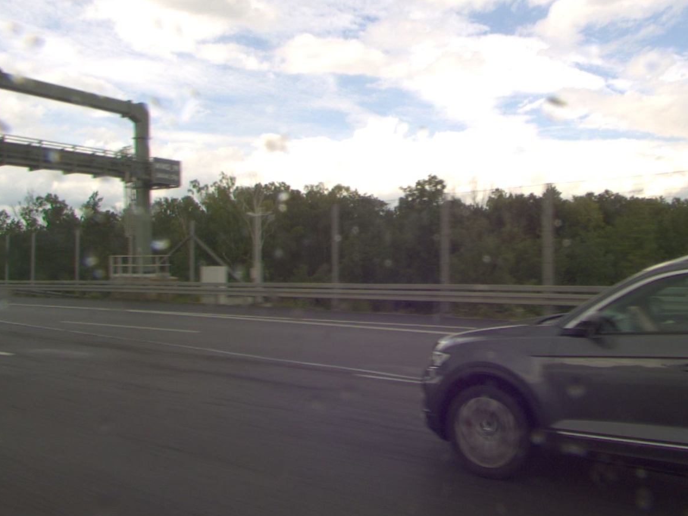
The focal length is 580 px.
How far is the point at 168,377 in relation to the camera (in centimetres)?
833

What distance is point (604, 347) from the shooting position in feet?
11.4

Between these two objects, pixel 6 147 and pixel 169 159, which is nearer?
pixel 6 147

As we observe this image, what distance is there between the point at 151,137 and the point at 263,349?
2632cm

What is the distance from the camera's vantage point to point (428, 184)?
58.3 m

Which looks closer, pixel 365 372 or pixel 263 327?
pixel 365 372

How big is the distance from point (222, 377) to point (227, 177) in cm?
7651

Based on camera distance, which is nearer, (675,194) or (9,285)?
(675,194)

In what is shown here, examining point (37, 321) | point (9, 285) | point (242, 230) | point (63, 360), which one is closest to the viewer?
point (63, 360)

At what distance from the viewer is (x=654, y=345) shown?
130 inches

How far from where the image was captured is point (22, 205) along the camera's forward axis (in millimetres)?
27715

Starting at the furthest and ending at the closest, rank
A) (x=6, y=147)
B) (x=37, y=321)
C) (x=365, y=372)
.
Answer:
(x=6, y=147)
(x=37, y=321)
(x=365, y=372)

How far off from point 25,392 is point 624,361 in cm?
710

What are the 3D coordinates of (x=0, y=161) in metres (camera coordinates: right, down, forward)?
(-14.57, -3.96, 27.15)

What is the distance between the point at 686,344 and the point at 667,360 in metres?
0.15

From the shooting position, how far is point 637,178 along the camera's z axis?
16377 millimetres

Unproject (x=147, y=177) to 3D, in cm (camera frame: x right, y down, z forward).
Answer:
(-1040, -415, 3310)

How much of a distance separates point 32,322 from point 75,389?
11.0 m

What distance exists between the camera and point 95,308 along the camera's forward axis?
24.0 meters

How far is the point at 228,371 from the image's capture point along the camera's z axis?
889 cm

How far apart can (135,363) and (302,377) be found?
306 cm

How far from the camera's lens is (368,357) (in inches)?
380

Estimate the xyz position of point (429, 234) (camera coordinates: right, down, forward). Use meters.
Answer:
(8.31, -2.18, 55.94)
